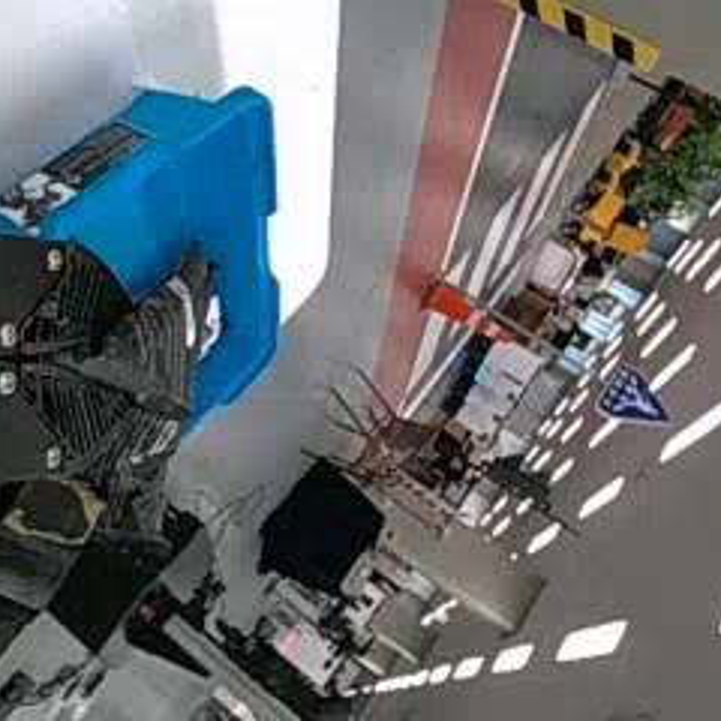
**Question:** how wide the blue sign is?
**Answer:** 0.36 meters.

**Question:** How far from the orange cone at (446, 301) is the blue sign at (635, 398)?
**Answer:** 1.51 meters.

